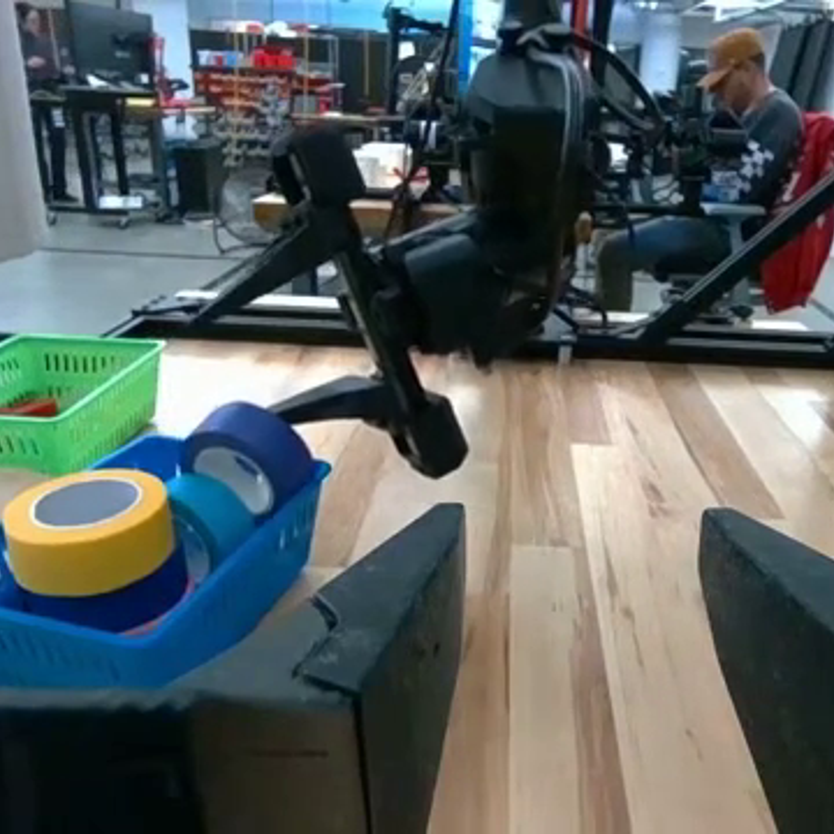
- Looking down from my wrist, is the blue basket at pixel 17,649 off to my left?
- Yes
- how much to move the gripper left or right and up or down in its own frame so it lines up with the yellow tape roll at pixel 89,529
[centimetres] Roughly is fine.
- Left 18 centimetres and down 8 centimetres
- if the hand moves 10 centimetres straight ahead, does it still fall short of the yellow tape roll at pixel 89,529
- Yes
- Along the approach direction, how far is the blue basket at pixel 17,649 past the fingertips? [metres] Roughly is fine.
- Approx. 0.15 metres
